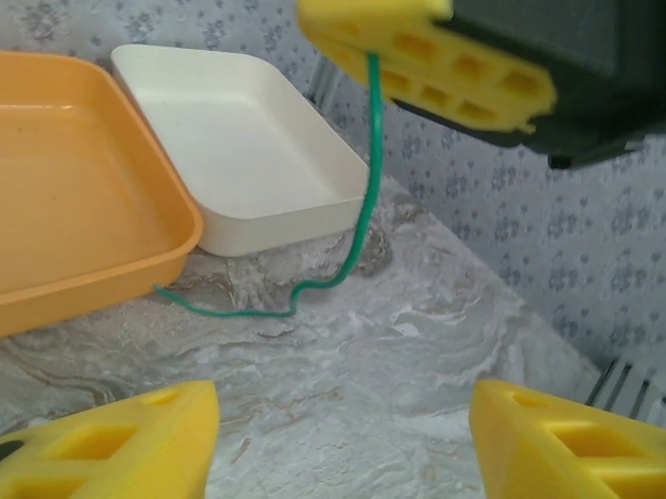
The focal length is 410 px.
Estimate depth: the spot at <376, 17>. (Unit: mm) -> 80 millimeters or so.
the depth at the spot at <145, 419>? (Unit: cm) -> It's about 7.1 centimeters away.
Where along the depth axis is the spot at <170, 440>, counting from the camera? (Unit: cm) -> Its depth is about 7.0 centimeters.
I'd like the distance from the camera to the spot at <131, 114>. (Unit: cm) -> About 46.4 centimeters from the camera.
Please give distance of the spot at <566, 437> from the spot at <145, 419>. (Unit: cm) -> About 7.4 centimeters apart.
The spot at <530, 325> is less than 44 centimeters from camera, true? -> No.
